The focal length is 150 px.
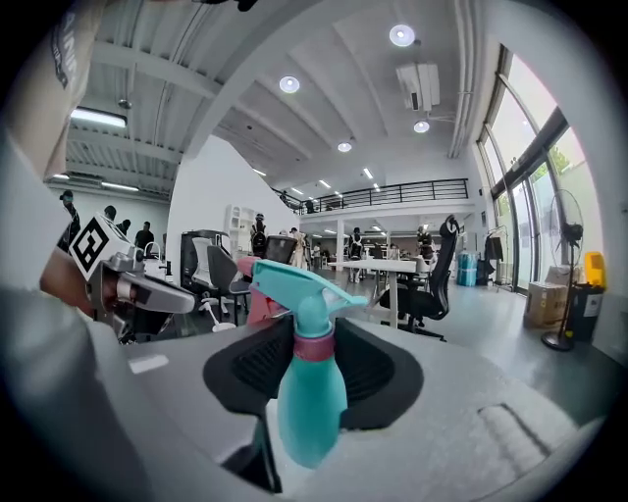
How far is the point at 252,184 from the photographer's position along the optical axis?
384.2 centimetres

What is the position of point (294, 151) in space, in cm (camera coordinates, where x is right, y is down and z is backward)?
(-93.4, -472.0, -642.8)

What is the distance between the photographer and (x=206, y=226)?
2731 mm

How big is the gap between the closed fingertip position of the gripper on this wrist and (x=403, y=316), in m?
1.376

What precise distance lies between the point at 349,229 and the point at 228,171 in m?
5.708

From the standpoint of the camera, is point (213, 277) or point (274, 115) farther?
point (274, 115)

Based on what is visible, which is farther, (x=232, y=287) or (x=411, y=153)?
(x=411, y=153)

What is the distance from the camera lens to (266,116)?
451.7cm

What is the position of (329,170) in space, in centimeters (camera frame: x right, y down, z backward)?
(77.4, -404.6, -710.0)

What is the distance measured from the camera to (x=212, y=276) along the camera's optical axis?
1227 mm

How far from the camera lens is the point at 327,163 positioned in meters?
6.930

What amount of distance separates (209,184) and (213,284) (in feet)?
8.383

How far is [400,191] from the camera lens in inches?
194.09

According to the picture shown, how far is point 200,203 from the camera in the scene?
2.493 m

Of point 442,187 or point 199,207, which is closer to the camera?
point 199,207

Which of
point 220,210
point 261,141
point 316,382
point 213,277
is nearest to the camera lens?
point 316,382

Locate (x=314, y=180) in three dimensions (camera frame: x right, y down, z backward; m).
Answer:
(0.018, -3.646, -7.569)

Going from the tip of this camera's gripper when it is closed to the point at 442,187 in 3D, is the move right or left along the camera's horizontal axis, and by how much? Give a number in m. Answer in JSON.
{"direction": "right", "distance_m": 4.541}

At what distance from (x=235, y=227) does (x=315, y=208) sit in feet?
16.707

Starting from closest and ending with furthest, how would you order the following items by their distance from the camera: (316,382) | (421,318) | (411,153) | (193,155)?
(316,382), (421,318), (193,155), (411,153)

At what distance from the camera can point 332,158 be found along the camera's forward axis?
6.688m

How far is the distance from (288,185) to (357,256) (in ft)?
20.469

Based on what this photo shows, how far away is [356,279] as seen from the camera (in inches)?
150.69

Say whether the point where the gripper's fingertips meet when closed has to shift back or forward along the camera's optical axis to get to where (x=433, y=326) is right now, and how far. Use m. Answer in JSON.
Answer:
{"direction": "forward", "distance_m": 1.173}

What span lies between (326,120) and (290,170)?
3.518 meters

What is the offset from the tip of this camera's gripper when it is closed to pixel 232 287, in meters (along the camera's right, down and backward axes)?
(-0.742, 0.305, -1.127)

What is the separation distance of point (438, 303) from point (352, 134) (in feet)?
22.194
